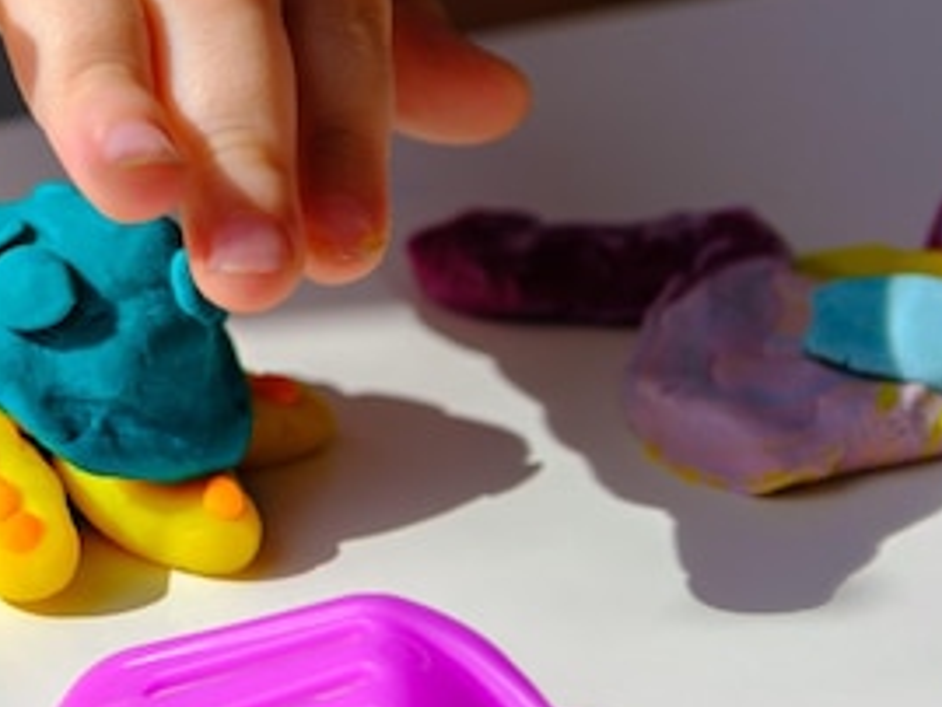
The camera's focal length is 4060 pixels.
Q1. depth of the purple clay piece at (576,264)
Use centimeters.
A1. 47.8cm

Q2. What's the range from the camera to the turquoise clay piece at (85,334), in centimeters?
A2. 42.0cm

Q3. Say the depth of the colorful clay lump at (12,376). Use centimeters.
A3. 42.0cm

Q4. What's the z-distance of pixel (677,152) from the camera, in centimeters?
A4. 51.9cm

Q5. How far from the camera would you say pixel (604,474) is, in centimeters?
A5. 44.6cm

Q6. If you measured straight from the purple clay piece at (576,264) to the colorful clay lump at (12,376) with a ruler, what would you get, in centimeters?
A6. 8.8cm

Q7. Where along the depth axis is pixel (849,159), counting from the camera, in centimeters?
A7. 51.7cm

Q8. camera to pixel (842,418) distance pls
Use centimeters.
A8. 43.7cm

